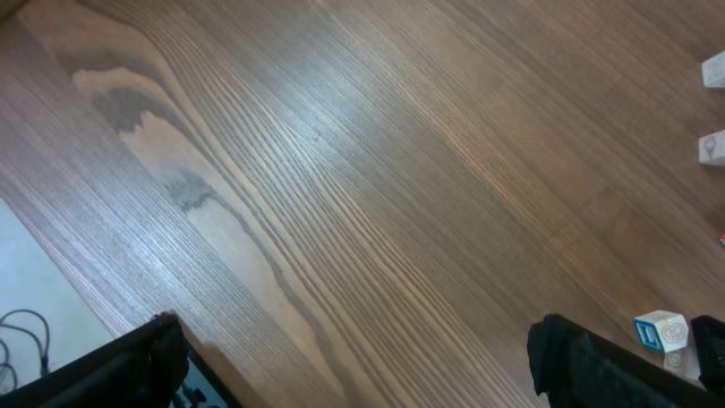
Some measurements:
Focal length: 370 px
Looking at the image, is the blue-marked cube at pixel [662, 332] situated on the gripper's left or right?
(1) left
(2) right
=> 2
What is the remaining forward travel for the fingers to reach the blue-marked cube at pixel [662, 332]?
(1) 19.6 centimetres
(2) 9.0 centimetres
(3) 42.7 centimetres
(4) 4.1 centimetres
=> 1
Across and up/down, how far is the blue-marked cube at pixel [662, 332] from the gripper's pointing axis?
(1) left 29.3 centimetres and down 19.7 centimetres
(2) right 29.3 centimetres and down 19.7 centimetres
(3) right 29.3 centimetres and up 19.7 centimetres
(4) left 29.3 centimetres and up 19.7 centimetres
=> 2
